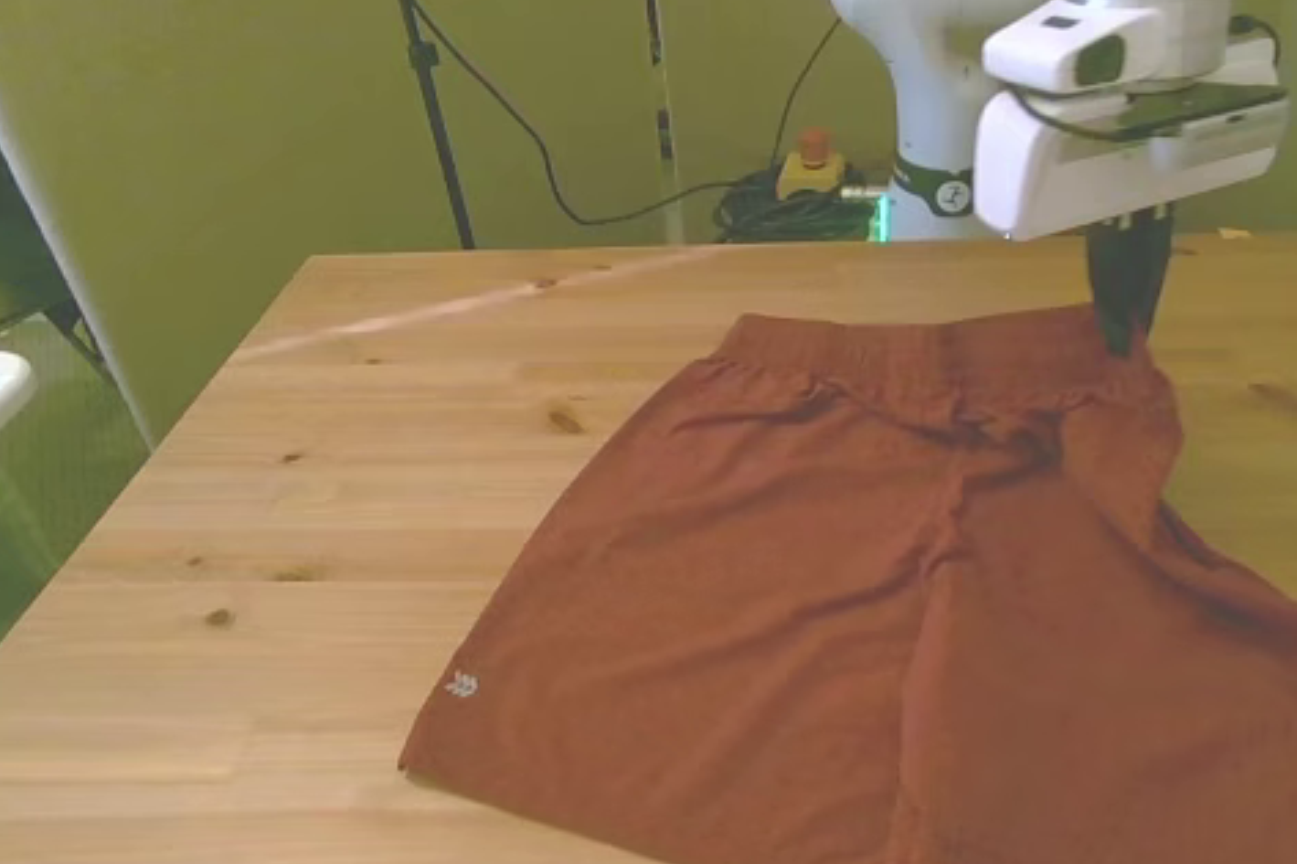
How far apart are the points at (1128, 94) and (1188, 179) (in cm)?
7.5
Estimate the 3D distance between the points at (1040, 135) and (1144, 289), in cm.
14.6
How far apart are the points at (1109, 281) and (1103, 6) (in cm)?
16.2
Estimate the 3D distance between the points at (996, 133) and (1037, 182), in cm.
3.4
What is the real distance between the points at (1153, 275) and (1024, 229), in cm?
11.7
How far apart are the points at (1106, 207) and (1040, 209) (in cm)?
4.7
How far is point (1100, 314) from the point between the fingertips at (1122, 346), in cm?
2.8
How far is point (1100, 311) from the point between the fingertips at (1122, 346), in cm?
2.9
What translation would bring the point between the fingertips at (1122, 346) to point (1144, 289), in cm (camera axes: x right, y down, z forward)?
0.5, -3.5, -2.4
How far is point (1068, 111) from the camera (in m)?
0.542
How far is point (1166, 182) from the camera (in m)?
0.603
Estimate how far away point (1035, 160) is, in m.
0.547
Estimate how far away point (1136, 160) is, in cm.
58.7
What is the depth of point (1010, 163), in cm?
55.3
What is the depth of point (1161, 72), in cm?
54.5
